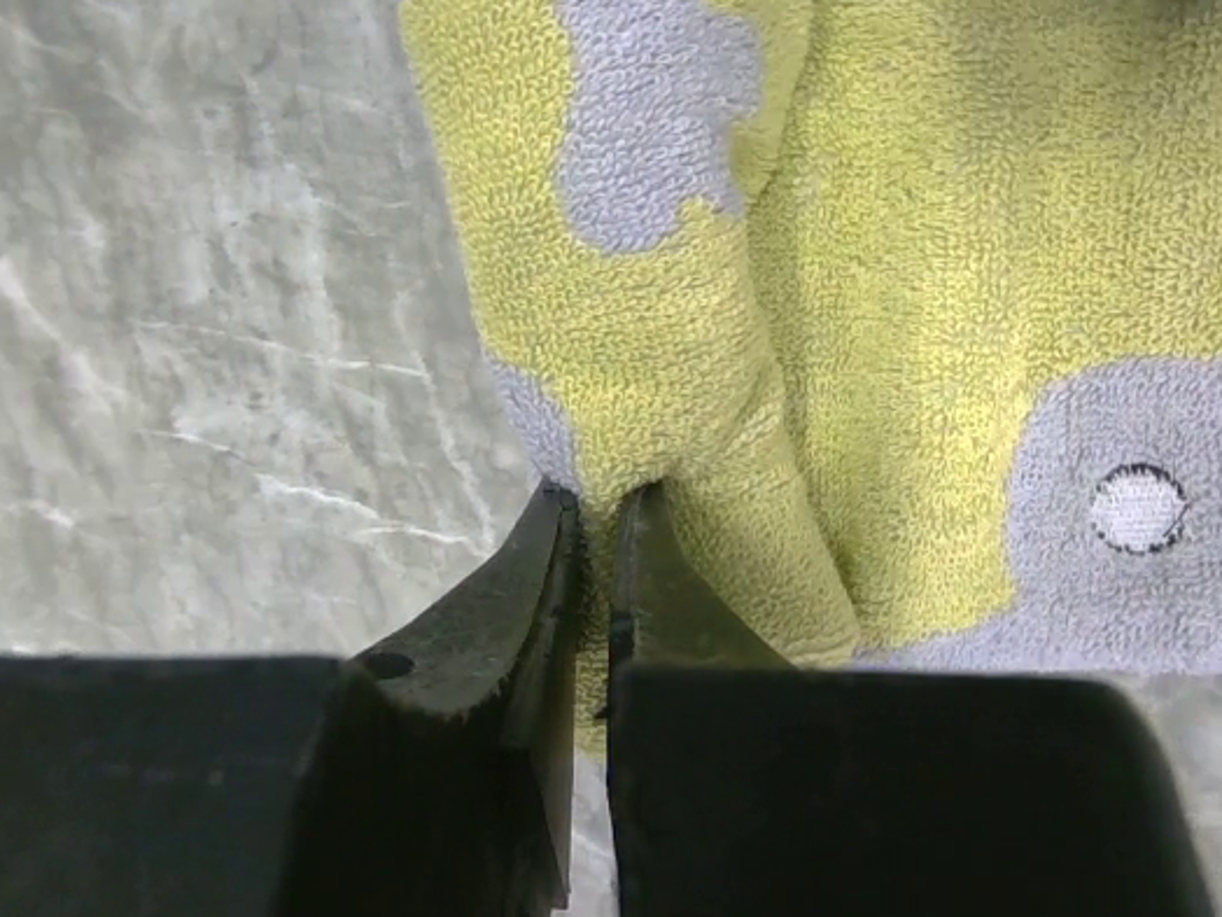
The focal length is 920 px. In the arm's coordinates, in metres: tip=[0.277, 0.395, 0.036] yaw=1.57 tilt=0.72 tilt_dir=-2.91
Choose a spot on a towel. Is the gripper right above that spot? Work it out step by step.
Towel: at (931, 239)
Spot straight below the gripper: (627, 469)
Error right in the picture: about 0.050 m
Error up in the picture: about 0.042 m
Picture right, in the arm's axes = (cos(yaw), sin(yaw)) = (cos(1.57), sin(1.57)) = (0.001, 1.000)
Picture up, in the arm's axes = (-sin(yaw), cos(yaw)) = (-1.000, 0.001)
Move = error right * picture right + error up * picture up = 0.050 * (0.001, 1.000) + 0.042 * (-1.000, 0.001) = (-0.042, 0.050) m
New position = tip + move = (0.277, 0.395) + (-0.042, 0.050) = (0.235, 0.445) m
Length of the move = sqrt((-0.042)^2 + 0.050^2) = 0.065 m
Lined up (within 0.02 m)? 0.065 >= 0.02, so no
